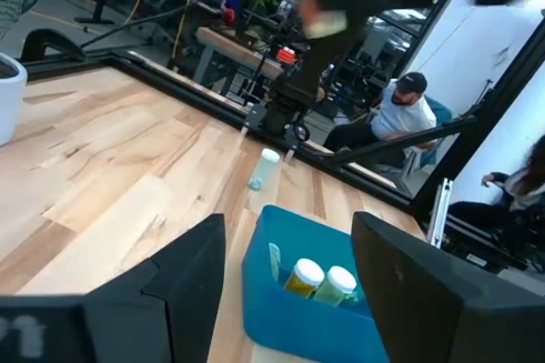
Operator: Assuming the gripper stays put, which way should the teal basket at pixel column 322, row 333 be moved to align with it? Answer left or right.
Robot: left
Operator: Is the white cap at pixel column 308, row 270 down or up from the teal basket at pixel column 322, row 333, going by the image?
Robot: up
Operator: Can you tell if the white cap at pixel column 308, row 270 is to the right of your hand?
Robot: yes
Operator: If we drive the gripper forward 13 inches, do the fingertips go past the point where they'd be even with the white cap at pixel column 308, row 270?
Robot: yes
